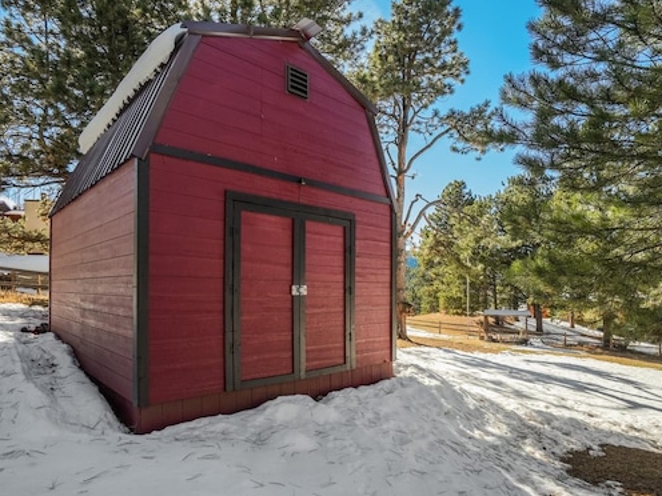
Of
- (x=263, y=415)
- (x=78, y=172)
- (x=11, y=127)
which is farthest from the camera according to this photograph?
(x=11, y=127)

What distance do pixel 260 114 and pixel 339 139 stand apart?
4.89 ft

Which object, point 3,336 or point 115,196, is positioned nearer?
point 115,196

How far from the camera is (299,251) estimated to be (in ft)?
17.1

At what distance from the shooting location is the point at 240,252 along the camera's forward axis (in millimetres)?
4598

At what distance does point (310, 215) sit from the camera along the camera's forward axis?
5408 millimetres

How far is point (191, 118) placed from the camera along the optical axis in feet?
14.2

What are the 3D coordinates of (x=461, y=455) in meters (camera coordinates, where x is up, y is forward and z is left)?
(-2.32, 4.36, -1.45)

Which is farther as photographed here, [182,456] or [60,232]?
[60,232]

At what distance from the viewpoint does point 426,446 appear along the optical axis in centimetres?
433

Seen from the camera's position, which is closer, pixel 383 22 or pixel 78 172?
pixel 78 172

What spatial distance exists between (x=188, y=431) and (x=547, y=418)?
215 inches

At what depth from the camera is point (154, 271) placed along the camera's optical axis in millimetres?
3881

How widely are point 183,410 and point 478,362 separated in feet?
27.3

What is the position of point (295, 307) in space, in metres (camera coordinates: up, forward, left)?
(-0.79, 5.15, 0.48)

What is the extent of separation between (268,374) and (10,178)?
990cm

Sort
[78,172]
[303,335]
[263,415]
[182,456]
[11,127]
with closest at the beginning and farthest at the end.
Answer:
[182,456], [263,415], [303,335], [78,172], [11,127]

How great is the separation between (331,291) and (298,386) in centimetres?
138

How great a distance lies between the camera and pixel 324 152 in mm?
5772

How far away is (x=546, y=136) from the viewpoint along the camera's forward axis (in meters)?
5.50

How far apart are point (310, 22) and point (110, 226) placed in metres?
3.90

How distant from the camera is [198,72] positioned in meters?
4.45

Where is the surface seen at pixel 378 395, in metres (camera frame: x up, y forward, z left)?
(-2.14, 5.64, -0.69)
